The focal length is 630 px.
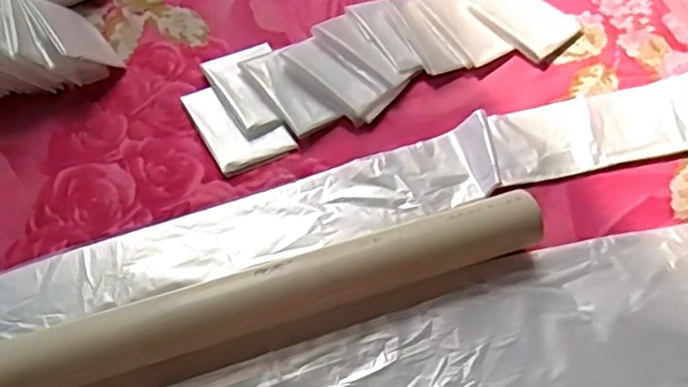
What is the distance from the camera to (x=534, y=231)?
434 mm

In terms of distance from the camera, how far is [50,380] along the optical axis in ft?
1.128

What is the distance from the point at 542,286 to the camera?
0.441 meters

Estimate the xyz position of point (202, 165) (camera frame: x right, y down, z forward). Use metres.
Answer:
(-0.108, -0.021, 0.466)

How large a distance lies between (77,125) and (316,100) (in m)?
0.188

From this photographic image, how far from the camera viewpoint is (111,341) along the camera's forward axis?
0.359 meters

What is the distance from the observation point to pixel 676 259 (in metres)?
0.459

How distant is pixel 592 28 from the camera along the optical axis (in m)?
0.581

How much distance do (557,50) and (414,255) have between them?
25.1 cm

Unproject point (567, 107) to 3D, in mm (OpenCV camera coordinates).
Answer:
(173, -67, 528)

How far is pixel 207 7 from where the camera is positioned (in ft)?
1.828

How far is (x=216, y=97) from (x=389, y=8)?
169 millimetres

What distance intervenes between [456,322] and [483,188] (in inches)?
4.14

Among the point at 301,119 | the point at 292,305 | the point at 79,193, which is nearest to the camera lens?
the point at 292,305

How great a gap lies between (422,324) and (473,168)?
12.9cm

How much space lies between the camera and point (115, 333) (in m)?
0.361

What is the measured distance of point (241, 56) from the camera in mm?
519

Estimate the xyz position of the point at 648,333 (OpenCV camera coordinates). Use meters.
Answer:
(0.192, 0.090, 0.426)

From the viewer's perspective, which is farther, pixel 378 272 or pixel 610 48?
pixel 610 48

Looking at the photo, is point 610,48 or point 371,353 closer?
point 371,353

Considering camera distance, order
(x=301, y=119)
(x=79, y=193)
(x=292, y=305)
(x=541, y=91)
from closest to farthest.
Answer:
(x=292, y=305), (x=79, y=193), (x=301, y=119), (x=541, y=91)

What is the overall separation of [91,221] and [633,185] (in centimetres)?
39.8

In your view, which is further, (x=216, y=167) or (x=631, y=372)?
(x=216, y=167)
